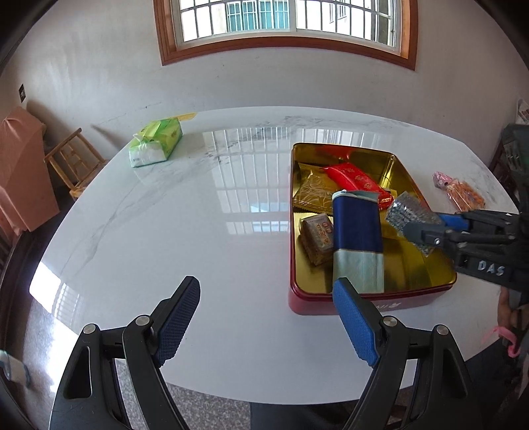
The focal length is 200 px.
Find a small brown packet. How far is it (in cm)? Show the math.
Location: (317, 233)
Edge pixels: (315, 214), (317, 266)
Span in the image = sqrt((317 - 315)^2 + (266 - 214)^2) = 52 px
Real span ≈ 5.7 cm
Distance from the camera = focal length * real span / span in the image = 200 * 5.7 / 52 = 21.9 cm
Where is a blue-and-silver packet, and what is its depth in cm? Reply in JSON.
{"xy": [357, 238], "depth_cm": 18.5}
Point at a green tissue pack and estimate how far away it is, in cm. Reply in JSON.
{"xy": [155, 142], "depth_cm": 35.5}
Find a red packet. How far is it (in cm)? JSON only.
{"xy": [357, 180], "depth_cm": 25.2}
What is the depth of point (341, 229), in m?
0.191
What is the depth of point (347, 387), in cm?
12.5
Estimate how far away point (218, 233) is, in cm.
25.0
